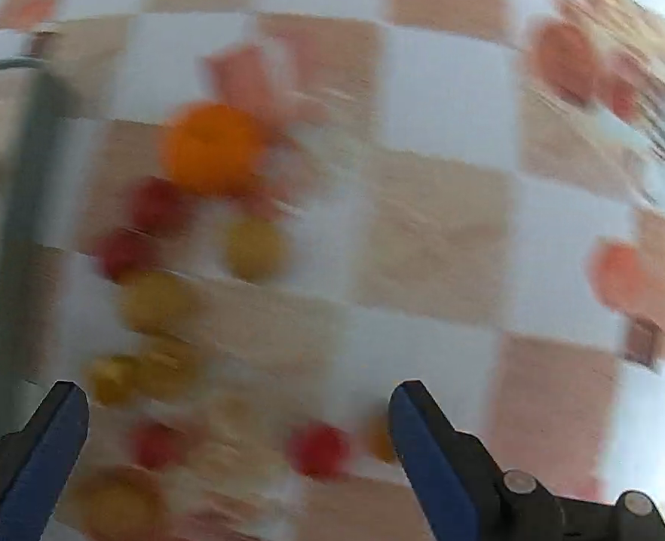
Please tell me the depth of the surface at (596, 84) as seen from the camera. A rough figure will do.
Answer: Maybe 19cm.
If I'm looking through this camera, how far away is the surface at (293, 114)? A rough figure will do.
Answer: About 19cm from the camera.
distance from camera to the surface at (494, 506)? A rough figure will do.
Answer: 7cm, roughly.
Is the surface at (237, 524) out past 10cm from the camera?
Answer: Yes.
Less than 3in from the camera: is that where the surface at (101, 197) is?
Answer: No.
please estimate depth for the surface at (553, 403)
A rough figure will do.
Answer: Maybe 17cm.
